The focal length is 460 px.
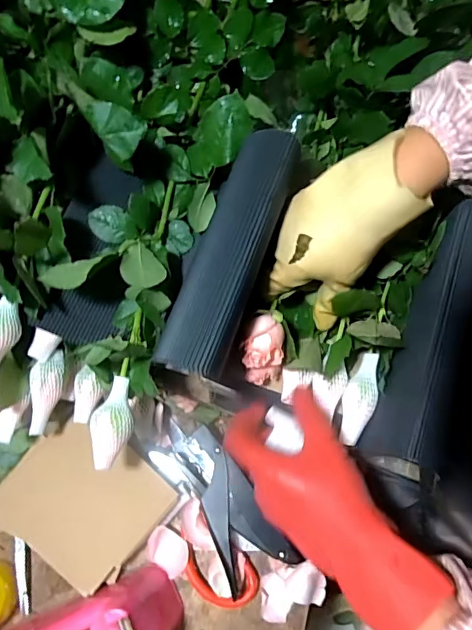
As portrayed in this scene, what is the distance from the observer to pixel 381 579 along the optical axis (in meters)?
0.304

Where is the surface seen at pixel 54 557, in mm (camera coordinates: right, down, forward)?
(-173, 231, 436)

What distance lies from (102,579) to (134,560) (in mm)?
33

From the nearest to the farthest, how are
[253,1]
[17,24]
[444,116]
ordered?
[444,116]
[17,24]
[253,1]

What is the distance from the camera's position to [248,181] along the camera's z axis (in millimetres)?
368

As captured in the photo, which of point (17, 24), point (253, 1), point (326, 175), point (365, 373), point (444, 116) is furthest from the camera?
point (253, 1)

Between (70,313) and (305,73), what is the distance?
15.16 inches

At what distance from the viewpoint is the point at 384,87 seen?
1.500 ft

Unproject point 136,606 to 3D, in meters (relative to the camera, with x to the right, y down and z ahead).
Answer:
(-0.084, 0.246, 0.386)

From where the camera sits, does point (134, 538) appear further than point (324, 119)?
No

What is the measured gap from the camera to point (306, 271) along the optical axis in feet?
1.249

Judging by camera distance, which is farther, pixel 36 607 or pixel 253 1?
pixel 253 1

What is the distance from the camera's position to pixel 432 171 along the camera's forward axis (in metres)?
0.334

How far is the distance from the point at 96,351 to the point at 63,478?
16.7 centimetres

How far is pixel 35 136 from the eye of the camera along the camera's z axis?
1.264 ft

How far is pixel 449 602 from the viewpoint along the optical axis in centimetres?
29.0

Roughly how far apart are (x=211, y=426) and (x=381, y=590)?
0.222 metres

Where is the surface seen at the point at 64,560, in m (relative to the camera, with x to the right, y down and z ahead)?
(-0.163, 0.233, 0.435)

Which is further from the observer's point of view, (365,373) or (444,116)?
(365,373)

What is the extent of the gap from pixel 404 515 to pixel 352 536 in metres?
0.143

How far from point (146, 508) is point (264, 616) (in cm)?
15.0

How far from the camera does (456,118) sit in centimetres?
32.0

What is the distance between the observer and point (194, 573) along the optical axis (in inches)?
17.11
